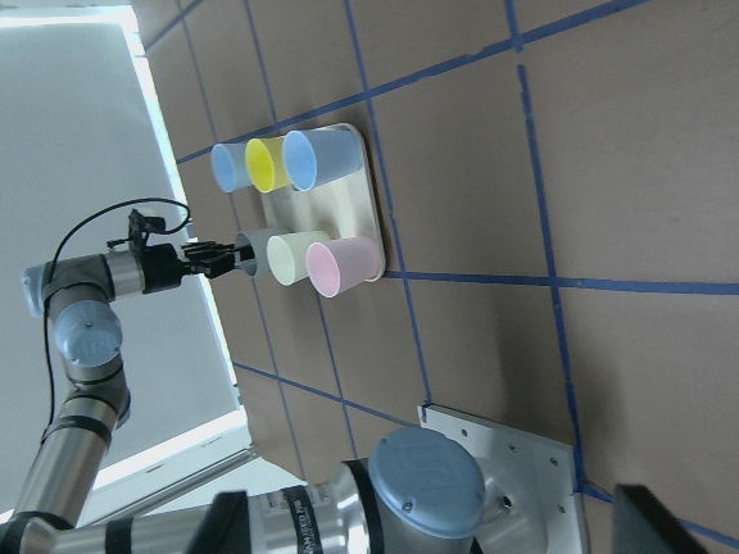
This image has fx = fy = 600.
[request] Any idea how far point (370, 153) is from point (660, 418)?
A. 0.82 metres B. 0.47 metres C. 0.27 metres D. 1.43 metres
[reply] B
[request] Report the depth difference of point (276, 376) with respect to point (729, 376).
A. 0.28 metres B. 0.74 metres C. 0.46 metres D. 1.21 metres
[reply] B
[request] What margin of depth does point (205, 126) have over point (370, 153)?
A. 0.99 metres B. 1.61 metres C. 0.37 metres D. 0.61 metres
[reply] C
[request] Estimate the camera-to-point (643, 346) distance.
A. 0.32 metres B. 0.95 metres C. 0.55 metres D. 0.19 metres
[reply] C
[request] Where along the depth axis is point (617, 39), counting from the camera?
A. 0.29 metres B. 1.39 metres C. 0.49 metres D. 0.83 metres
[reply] C
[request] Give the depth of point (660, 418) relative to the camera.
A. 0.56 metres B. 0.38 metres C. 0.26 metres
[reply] A
